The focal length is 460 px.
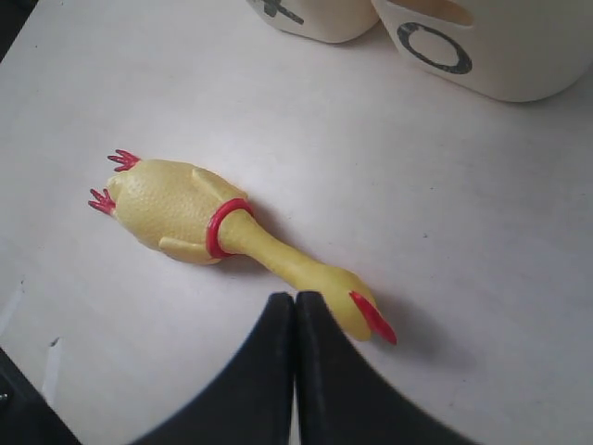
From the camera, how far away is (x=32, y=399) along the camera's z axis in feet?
1.533

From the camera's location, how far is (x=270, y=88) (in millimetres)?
467

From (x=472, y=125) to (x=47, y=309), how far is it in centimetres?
47.2

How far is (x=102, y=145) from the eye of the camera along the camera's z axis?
56.5 cm

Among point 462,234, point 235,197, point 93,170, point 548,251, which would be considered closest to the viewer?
point 548,251

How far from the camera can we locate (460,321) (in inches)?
12.30

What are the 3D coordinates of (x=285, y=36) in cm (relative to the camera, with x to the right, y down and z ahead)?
(-1.0, -17.5, 48.2)

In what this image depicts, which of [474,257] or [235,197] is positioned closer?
[474,257]

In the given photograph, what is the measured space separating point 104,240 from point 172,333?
0.152 metres

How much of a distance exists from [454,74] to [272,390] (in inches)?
12.75

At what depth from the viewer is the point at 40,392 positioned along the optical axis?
46.9cm

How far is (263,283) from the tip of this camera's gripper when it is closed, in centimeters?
27.5

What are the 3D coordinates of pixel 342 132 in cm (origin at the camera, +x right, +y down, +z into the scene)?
(4.2, -6.4, 40.8)

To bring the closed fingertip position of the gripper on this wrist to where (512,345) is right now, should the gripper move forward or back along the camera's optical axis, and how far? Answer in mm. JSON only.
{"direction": "forward", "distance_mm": 174}

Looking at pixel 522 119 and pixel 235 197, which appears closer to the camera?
pixel 522 119

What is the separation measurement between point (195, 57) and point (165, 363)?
1.119ft

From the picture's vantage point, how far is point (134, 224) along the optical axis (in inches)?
15.58

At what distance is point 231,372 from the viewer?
0.080 meters

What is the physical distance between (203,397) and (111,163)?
520 mm

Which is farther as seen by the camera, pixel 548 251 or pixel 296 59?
pixel 296 59

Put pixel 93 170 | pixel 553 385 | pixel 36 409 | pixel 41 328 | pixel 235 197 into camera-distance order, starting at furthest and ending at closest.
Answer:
pixel 93 170, pixel 41 328, pixel 36 409, pixel 235 197, pixel 553 385

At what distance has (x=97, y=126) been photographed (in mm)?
584

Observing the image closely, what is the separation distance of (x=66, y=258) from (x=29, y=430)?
6.93 inches

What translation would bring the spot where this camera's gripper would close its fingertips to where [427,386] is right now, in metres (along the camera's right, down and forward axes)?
(0.089, 0.090, 0.188)

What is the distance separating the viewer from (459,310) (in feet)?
1.032

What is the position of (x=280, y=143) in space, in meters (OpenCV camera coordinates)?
(-0.014, -0.057, 0.437)

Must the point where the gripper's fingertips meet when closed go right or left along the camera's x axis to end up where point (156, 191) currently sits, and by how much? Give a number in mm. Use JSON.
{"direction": "left", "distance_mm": 116}
